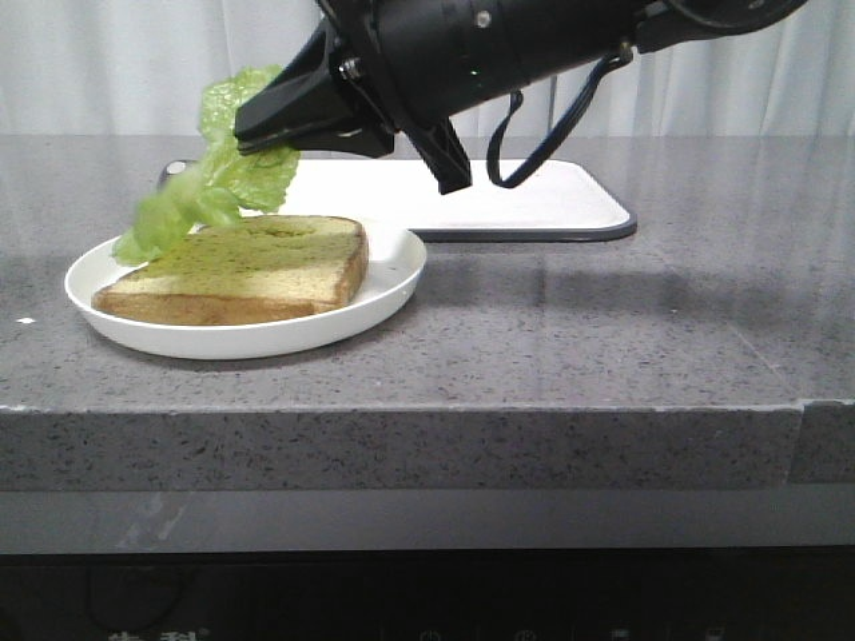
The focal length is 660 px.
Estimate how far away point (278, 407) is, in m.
0.258
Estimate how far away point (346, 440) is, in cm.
26.4
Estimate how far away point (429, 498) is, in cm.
30.0
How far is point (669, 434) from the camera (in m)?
0.263
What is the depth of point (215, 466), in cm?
26.8
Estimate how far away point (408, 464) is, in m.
0.268
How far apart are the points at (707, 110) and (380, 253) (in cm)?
63.6
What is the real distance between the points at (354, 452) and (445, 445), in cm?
3.7
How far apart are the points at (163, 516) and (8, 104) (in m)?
0.761
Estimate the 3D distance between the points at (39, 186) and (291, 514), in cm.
77.2
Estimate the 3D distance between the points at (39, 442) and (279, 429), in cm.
9.7
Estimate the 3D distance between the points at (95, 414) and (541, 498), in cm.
19.3
